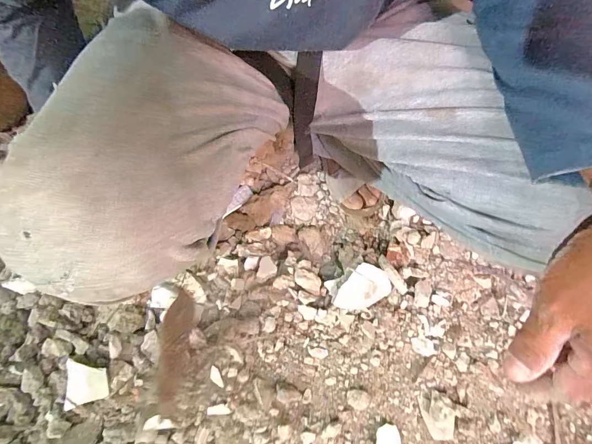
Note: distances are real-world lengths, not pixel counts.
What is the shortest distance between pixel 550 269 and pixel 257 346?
15.48 inches

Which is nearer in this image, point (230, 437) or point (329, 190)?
point (230, 437)

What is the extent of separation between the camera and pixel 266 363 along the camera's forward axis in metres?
0.49

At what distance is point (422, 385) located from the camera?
48.0 centimetres

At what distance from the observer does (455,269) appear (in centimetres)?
52.1

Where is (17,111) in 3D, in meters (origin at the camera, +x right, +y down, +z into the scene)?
(-0.515, -0.204, 0.611)

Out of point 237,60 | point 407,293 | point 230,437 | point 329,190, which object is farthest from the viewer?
point 329,190

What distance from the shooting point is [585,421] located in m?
0.47

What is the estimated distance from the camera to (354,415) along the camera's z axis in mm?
470

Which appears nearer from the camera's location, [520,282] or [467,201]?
[467,201]

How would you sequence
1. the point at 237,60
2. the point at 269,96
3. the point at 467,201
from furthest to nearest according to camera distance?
the point at 269,96, the point at 237,60, the point at 467,201

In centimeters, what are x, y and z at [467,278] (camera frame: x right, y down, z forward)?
(27.0, 8.9, 52.0)

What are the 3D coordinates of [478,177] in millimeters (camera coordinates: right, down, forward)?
(144, -35, 262)

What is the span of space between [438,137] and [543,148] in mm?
82

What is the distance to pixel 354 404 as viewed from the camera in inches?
18.16

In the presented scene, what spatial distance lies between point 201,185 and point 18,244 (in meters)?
0.10

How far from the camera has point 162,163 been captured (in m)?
0.19

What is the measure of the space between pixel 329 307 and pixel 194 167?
0.36 metres

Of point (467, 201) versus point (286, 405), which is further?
point (286, 405)

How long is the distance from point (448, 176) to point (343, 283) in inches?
10.41

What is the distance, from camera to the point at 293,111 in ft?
1.18

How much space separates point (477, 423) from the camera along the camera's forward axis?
47.1cm

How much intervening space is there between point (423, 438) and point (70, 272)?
50.9 centimetres
